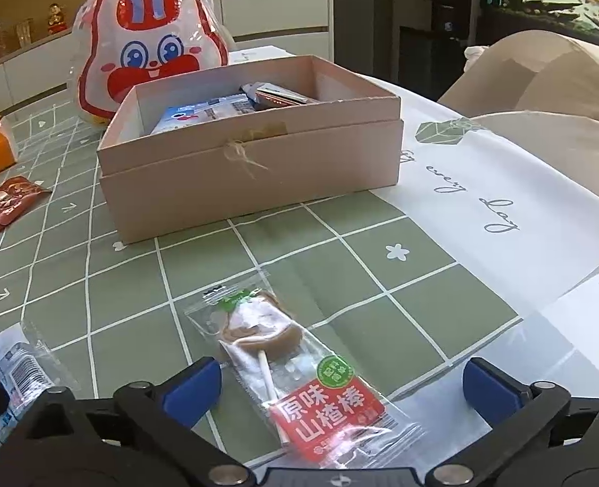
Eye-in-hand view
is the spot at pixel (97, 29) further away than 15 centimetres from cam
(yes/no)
yes
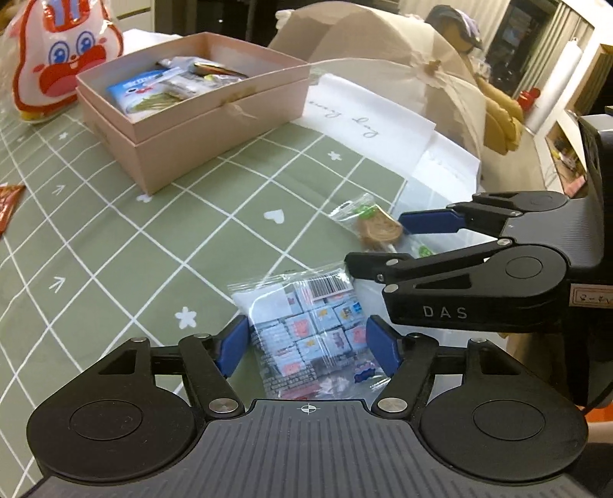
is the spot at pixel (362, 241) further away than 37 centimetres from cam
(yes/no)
no
